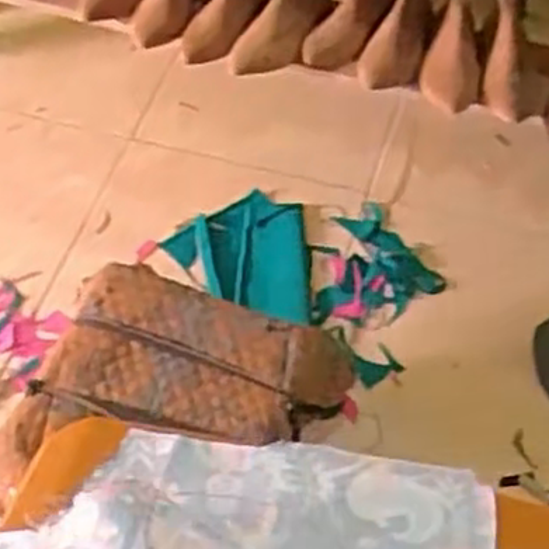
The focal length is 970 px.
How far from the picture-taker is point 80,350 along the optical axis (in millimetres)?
1040

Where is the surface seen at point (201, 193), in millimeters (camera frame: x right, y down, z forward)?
(-112, -124, 1521)

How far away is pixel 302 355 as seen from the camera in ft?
3.454

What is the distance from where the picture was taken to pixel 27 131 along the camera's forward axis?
1576 mm

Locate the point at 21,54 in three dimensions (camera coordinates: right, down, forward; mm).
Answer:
(-433, -375, 1722)

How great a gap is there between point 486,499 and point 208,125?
3.994 ft

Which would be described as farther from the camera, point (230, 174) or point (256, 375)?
point (230, 174)

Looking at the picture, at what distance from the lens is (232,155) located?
5.157ft

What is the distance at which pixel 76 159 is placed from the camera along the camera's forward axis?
1.557 meters

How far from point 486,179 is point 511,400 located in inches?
15.66

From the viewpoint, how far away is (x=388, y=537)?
1.422 feet

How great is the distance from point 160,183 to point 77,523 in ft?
3.845

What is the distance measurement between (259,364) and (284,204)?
0.510m

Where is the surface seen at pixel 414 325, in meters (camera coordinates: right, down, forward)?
(0.200, 0.072, 1.384)

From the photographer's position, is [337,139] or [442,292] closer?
[442,292]

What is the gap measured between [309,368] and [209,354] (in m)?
0.110

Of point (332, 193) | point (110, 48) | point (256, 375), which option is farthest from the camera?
point (110, 48)

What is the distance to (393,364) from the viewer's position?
4.273 ft

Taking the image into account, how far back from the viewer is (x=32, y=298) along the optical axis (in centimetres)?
138.8

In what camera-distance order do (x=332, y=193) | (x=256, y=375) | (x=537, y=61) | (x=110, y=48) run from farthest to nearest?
1. (x=110, y=48)
2. (x=332, y=193)
3. (x=537, y=61)
4. (x=256, y=375)

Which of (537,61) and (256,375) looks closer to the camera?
(256,375)

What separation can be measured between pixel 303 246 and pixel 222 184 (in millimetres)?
167

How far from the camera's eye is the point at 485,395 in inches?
51.41
